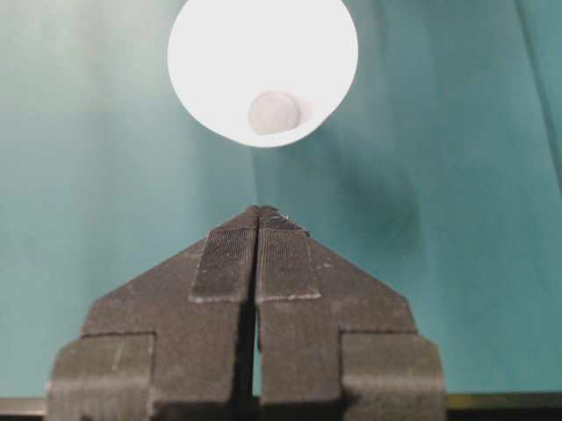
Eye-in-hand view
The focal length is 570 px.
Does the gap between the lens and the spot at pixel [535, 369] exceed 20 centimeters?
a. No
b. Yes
b
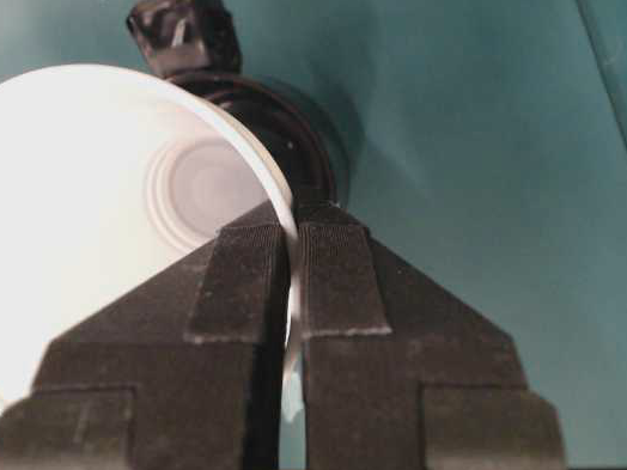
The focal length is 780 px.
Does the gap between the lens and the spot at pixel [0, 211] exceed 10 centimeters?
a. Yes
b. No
a
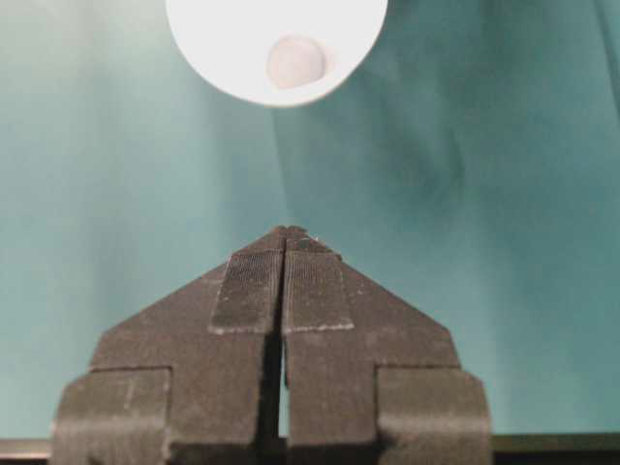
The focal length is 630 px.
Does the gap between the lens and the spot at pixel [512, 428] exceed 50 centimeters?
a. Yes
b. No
b
